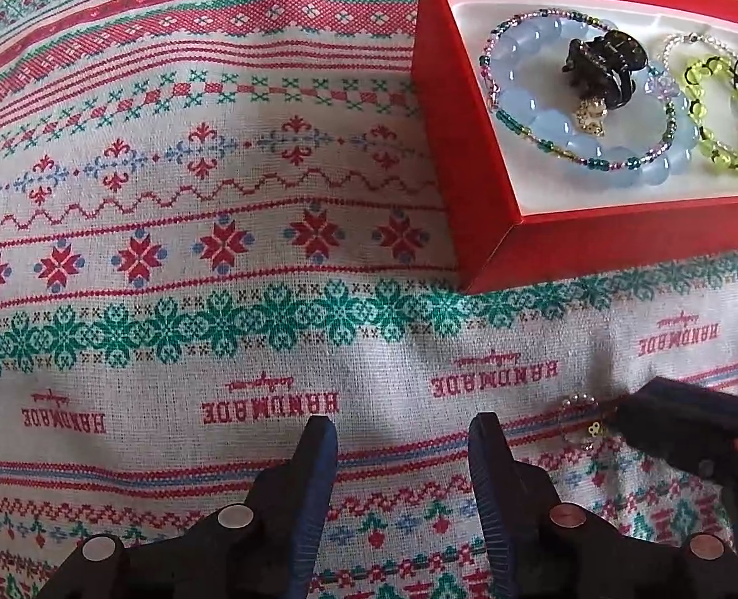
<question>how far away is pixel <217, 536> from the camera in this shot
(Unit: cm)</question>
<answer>7.3 cm.</answer>
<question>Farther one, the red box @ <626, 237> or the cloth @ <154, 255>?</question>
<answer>The cloth.</answer>
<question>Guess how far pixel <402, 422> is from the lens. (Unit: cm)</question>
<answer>13.3 cm.</answer>
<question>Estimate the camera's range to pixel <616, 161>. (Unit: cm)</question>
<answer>10.9 cm.</answer>
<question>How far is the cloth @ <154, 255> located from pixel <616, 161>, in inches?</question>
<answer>5.5 in.</answer>
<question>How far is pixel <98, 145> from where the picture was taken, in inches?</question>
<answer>5.3 in.</answer>
